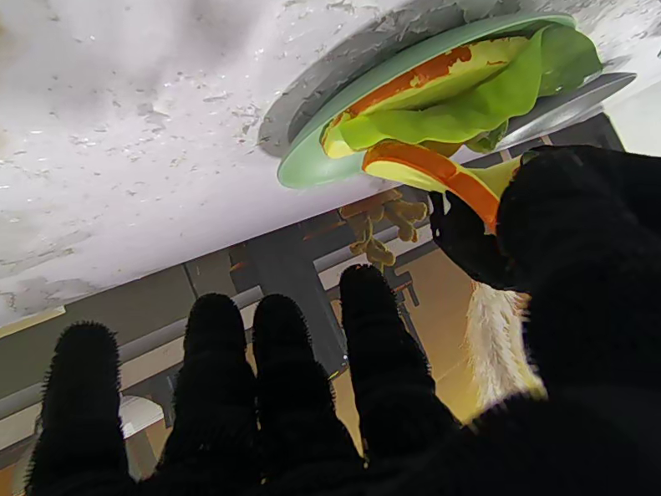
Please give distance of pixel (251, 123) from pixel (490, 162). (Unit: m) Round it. around 0.72 m
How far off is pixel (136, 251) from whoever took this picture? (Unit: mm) around 377 mm
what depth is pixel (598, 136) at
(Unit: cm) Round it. around 110 cm
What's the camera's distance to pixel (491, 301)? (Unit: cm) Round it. around 77 cm
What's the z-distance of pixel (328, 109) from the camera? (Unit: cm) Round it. around 21 cm
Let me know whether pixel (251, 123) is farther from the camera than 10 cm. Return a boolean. true
